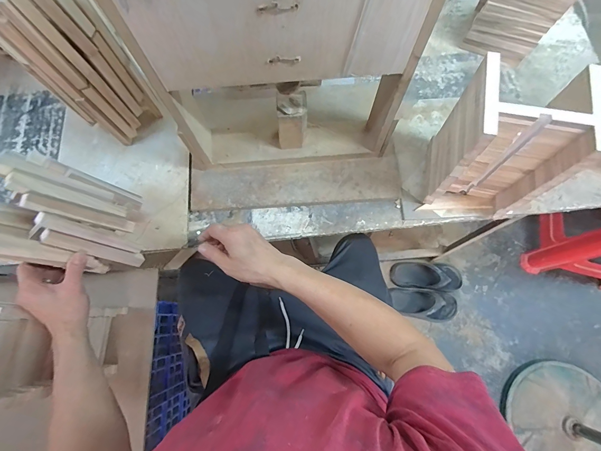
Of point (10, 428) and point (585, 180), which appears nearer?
point (585, 180)

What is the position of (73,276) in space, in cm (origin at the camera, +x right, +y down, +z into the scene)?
(-34.6, 7.8, 45.8)

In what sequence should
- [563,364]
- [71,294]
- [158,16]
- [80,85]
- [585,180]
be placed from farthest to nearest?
[563,364], [585,180], [80,85], [71,294], [158,16]

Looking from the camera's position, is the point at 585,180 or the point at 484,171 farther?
the point at 585,180

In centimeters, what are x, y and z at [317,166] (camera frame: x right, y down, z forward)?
(3.8, -13.2, 67.2)

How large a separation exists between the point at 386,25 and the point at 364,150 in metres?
0.297

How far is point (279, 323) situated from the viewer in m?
0.636

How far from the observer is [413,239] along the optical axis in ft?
4.193

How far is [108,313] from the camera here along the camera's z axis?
708 millimetres

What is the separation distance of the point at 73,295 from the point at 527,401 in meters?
1.356

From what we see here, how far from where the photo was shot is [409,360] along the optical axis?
384 millimetres

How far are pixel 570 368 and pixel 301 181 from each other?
1.223 metres

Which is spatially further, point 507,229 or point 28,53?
point 507,229

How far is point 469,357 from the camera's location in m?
1.129

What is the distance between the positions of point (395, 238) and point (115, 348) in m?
1.053

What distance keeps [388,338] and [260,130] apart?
19.76 inches

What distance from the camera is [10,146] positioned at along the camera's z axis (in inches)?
27.21

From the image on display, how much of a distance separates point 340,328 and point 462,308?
38.64 inches

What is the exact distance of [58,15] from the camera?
1.459 feet

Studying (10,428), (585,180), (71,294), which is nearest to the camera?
(71,294)

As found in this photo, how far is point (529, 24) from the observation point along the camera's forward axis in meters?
0.659

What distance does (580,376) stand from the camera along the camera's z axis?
1.063m

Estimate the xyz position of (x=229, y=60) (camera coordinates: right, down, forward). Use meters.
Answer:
(-0.095, -0.221, 0.404)
